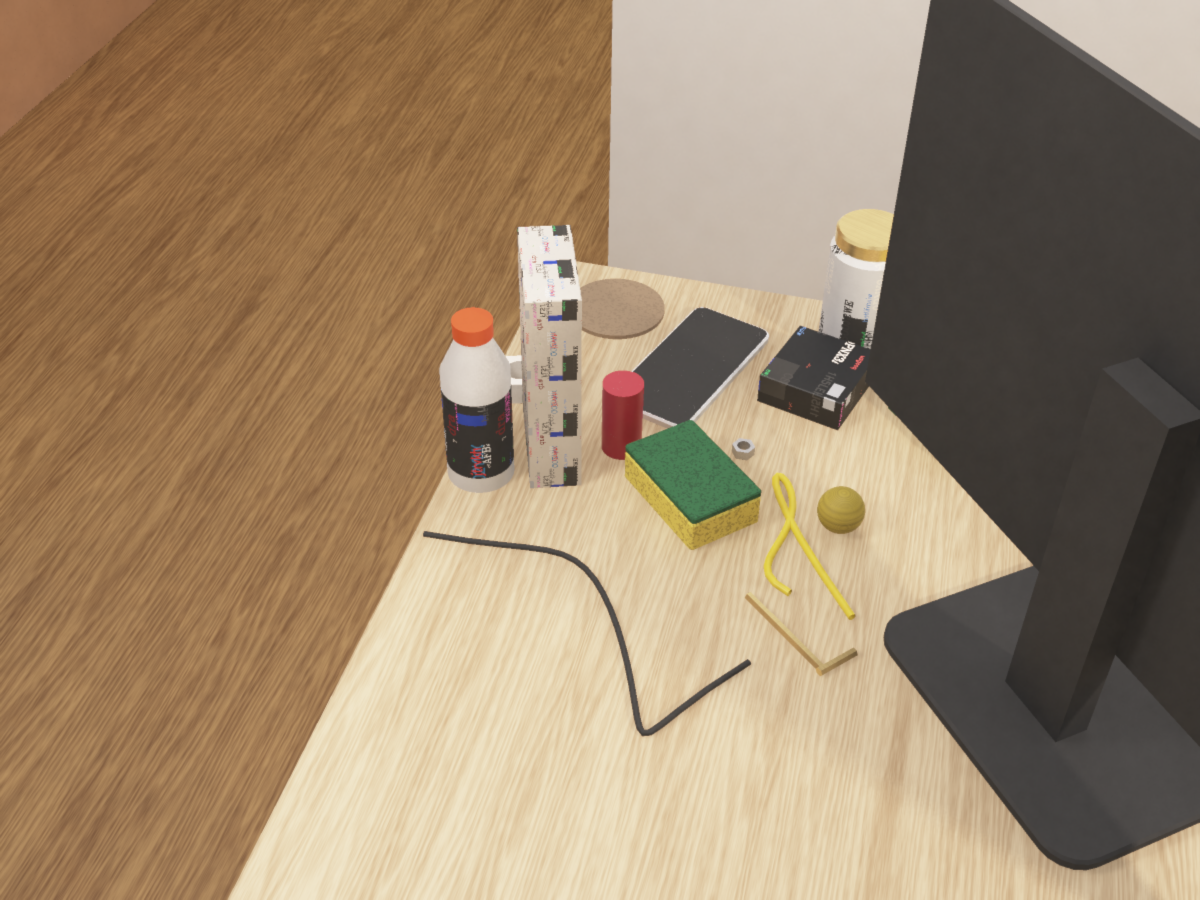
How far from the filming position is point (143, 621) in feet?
7.31

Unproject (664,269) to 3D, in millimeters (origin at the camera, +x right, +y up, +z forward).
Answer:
(74, 206, 1652)

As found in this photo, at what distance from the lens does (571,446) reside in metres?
1.10

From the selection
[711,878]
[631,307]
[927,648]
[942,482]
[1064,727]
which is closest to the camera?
[711,878]

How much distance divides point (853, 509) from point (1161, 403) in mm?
324

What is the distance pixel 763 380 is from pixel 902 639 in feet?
0.91

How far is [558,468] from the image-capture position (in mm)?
1116

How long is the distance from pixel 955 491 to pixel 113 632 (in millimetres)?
1507

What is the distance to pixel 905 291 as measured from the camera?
1.01 metres

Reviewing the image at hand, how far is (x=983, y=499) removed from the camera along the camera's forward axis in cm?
99.1

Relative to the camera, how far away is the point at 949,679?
38.50 inches

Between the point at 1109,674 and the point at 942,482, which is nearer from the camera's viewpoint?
the point at 1109,674

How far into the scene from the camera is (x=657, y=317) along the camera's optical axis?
1289mm

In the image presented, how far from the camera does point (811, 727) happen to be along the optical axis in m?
0.96

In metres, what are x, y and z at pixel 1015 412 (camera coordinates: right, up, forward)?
(0.267, 0.024, 0.929)

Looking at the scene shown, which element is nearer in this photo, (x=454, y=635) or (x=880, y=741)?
(x=880, y=741)

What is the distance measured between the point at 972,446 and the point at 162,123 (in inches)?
110.45
